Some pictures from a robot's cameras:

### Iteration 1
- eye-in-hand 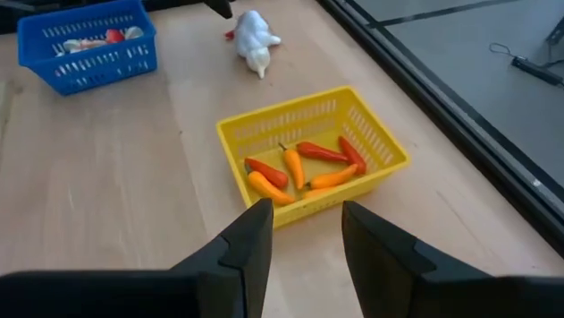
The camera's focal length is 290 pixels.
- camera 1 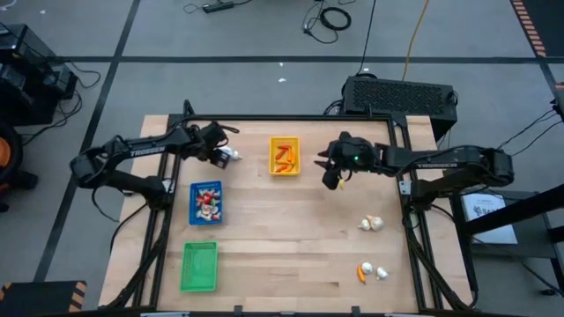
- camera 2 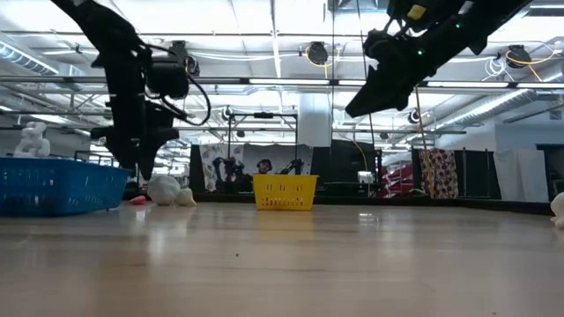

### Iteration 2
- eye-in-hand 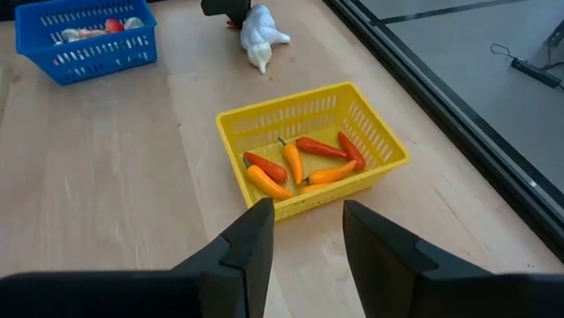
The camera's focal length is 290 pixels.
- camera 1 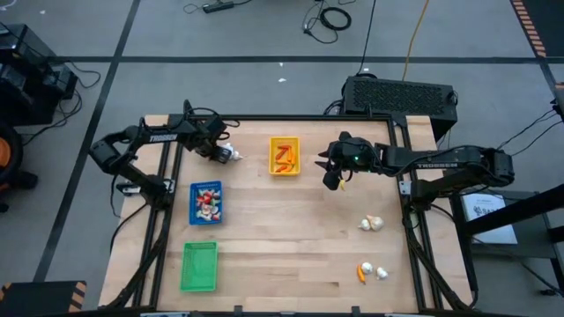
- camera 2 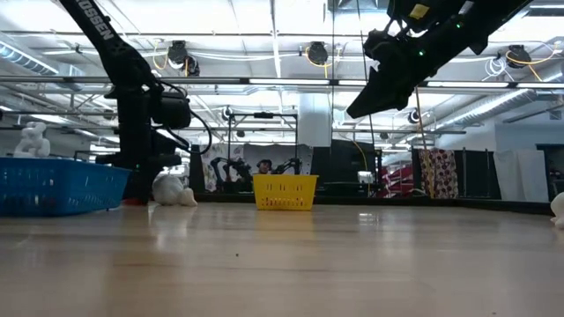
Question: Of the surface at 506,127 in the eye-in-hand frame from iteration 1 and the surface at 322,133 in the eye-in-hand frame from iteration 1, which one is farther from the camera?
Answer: The surface at 506,127 in the eye-in-hand frame from iteration 1

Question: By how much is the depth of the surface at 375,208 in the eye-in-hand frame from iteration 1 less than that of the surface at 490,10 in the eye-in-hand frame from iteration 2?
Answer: 196.5 cm

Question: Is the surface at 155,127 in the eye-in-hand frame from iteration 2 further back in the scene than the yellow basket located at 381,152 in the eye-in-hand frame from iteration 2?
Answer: Yes

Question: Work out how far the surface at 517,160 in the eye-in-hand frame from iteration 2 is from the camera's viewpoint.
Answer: 139.9 cm

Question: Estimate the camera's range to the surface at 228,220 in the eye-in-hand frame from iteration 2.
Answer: 27.4 cm

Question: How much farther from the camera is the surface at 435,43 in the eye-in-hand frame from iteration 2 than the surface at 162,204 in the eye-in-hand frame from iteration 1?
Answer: 167.3 cm

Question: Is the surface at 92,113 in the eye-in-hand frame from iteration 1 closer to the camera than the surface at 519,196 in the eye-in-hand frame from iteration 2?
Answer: No

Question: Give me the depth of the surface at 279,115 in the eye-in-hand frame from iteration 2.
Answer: 30.4 cm

